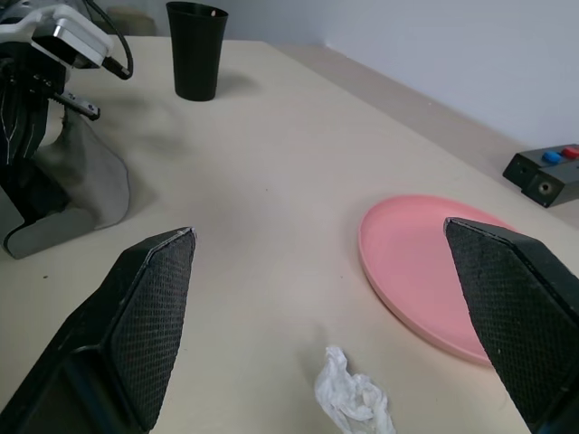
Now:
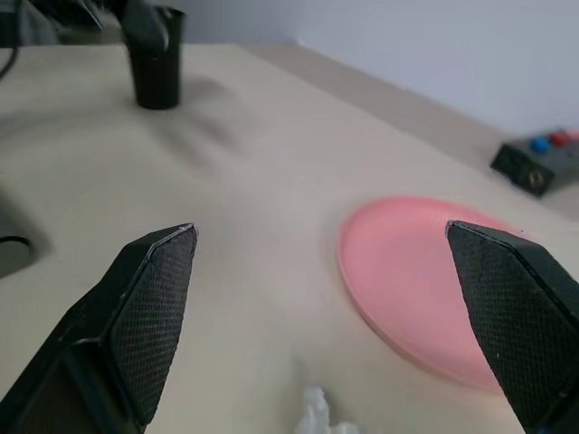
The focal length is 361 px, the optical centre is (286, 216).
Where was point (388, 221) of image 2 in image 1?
[404, 217]
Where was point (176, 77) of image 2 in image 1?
[214, 72]
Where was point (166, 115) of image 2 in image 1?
[203, 107]
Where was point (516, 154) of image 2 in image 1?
[527, 163]
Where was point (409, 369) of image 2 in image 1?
[416, 343]
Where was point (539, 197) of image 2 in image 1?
[548, 206]
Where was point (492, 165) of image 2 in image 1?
[504, 174]
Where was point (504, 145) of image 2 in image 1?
[517, 154]
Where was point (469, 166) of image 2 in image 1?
[482, 173]
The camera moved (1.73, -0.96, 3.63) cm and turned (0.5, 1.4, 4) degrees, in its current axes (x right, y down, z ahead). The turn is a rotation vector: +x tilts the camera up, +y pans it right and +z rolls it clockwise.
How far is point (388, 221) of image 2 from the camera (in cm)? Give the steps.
Match in image 1: (404, 217)
Lens distortion: small
Corrected for the turn = (404, 217) rotated by (-0.5, -1.4, -4) degrees = (394, 212)
Shift in y = 212 - 221 = -9 px, too small to triangulate
Depth ~ 34.4 cm
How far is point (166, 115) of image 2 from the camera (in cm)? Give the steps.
Match in image 1: (203, 107)
Lens distortion: small
Corrected for the turn = (203, 107) rotated by (-0.5, -1.4, -4) degrees = (187, 116)
Shift in x = 187 - 166 = 21 px
Pixels from centre = 187 - 286 = -99 px
Depth = (focal length * move right - pixels from centre * move ahead) / shift = (361 * 1.73 - (-99) * 3.63) / 21 = (624.53 - (-359.37)) / 21 = 983.9 / 21 = 46.9 cm
